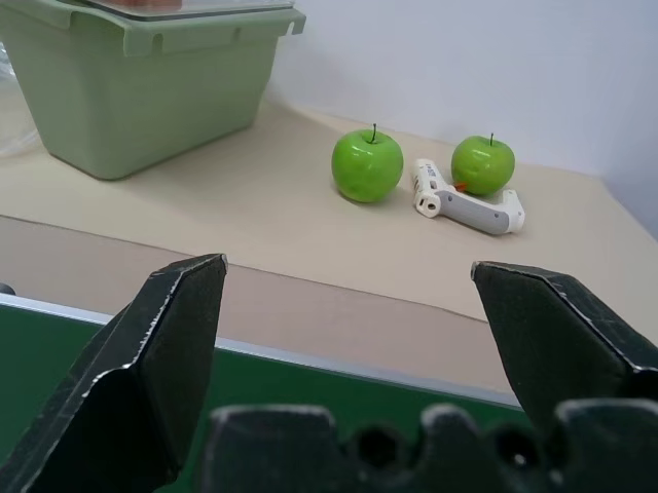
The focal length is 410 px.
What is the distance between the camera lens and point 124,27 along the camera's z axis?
26.6cm

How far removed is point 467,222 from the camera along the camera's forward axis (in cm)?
40.6

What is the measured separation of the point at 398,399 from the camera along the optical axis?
13.1 centimetres

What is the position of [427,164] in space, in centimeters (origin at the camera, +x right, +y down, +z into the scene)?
(11.9, -9.1, 46.4)

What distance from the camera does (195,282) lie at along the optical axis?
3.11 inches

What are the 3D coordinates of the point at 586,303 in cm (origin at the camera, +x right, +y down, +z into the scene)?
(4.5, 1.0, 6.9)

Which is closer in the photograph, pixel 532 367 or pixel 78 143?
pixel 532 367

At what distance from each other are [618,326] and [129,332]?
77 millimetres

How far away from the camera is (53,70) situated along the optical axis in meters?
0.295

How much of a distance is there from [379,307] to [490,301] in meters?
0.206

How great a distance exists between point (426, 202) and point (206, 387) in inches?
13.96

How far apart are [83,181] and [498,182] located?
412 mm

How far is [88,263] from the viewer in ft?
0.931

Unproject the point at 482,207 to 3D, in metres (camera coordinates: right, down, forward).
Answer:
(0.156, -0.035, 0.395)

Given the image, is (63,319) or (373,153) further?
(373,153)

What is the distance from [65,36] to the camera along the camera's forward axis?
0.900ft

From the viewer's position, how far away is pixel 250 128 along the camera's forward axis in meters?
0.538

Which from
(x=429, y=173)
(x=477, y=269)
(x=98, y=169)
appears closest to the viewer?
(x=477, y=269)

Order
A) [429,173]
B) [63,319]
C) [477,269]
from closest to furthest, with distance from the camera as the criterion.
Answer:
1. [477,269]
2. [63,319]
3. [429,173]

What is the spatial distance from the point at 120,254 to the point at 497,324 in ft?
0.915

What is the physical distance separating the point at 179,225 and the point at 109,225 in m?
0.053

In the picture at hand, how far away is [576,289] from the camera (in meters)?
0.073

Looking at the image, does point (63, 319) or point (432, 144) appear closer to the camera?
point (63, 319)
